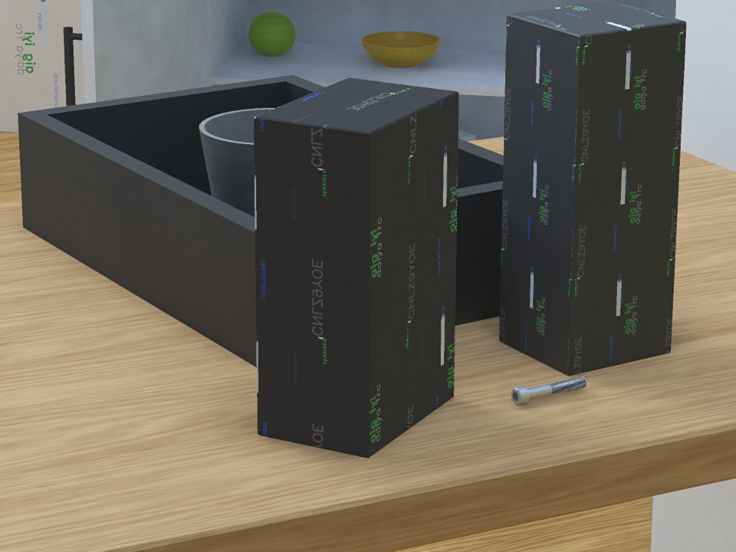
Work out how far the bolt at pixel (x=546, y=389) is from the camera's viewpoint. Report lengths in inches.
45.8

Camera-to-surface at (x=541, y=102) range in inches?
46.4

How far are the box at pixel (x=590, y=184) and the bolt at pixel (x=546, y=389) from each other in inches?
4.3

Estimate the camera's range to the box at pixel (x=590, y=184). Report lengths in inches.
46.1

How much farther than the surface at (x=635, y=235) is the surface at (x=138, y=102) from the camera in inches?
10.2

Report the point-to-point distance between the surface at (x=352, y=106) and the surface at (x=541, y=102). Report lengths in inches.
5.2

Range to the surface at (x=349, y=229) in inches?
41.8

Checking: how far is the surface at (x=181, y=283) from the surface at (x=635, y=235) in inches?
10.1

